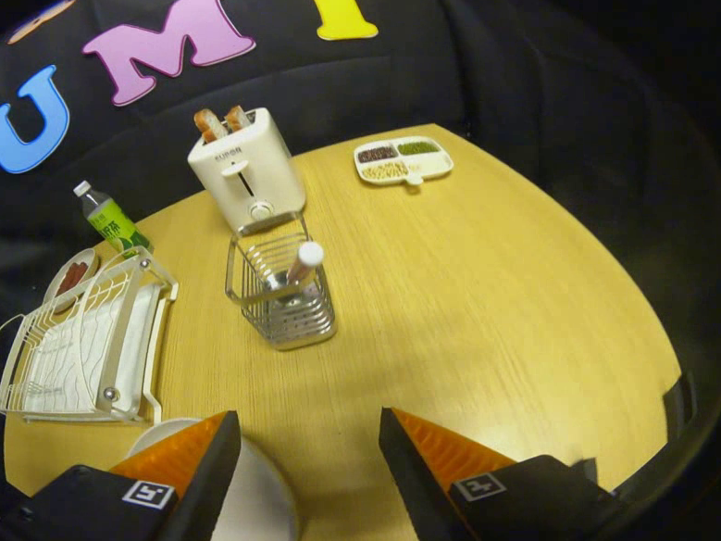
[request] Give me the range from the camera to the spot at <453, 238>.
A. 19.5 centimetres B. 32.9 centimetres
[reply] B
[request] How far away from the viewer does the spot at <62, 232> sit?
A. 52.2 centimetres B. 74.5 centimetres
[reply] A
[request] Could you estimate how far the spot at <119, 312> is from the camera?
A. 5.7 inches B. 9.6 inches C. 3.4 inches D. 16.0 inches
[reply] B
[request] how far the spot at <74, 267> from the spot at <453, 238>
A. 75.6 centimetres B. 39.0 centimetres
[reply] A
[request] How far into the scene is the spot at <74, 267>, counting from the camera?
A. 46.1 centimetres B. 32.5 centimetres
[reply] A
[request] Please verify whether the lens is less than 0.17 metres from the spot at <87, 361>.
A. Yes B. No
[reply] B
